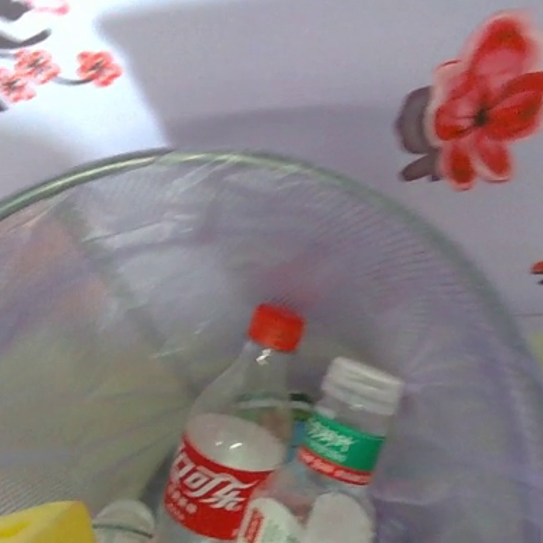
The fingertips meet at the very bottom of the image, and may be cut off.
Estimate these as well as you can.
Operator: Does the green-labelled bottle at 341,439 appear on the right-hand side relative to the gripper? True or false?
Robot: true
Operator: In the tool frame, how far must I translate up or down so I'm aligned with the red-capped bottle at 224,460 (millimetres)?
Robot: 125 down
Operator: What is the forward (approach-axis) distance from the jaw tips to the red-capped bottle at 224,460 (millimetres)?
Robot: 161
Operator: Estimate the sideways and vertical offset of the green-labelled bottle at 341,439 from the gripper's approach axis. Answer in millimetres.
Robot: 14 right and 98 down
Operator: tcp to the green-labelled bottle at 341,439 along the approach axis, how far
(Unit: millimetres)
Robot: 145
